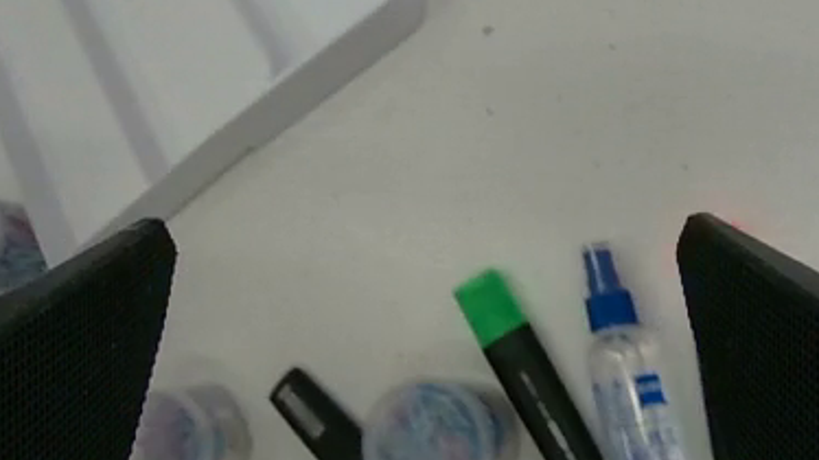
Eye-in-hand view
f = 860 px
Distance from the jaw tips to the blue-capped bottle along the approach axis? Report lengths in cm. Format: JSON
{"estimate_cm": 5.0}
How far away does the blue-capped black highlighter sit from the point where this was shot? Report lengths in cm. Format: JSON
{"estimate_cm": 44.0}
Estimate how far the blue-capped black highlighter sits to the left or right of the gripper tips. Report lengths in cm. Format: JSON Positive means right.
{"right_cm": -5.6}
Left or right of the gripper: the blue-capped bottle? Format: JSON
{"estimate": "right"}
